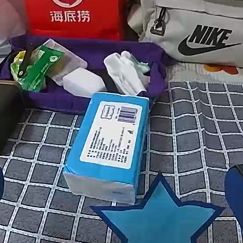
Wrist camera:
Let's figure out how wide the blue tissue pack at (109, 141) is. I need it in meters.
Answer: Around 0.089 meters across.
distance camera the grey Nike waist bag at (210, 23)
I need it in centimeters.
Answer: Somewhere near 53.8 centimeters.
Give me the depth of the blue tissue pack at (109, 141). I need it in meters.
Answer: I'd say 0.346 meters.
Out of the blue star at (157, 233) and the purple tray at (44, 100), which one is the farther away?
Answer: The purple tray, I'd say.
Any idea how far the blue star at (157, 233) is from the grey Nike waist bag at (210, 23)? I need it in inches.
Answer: Looks like 16.8 inches.
